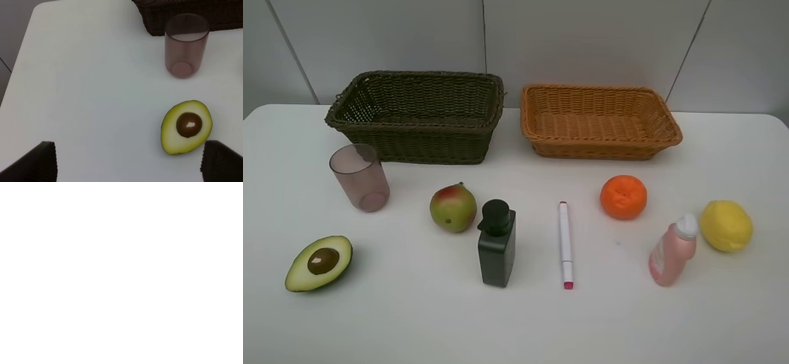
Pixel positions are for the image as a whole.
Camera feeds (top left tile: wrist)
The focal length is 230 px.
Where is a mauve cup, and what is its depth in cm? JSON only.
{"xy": [186, 45], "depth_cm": 31.7}
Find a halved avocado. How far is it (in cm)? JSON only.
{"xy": [186, 127], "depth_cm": 29.0}
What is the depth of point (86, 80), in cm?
40.6
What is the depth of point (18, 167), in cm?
8.5
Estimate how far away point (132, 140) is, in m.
0.334
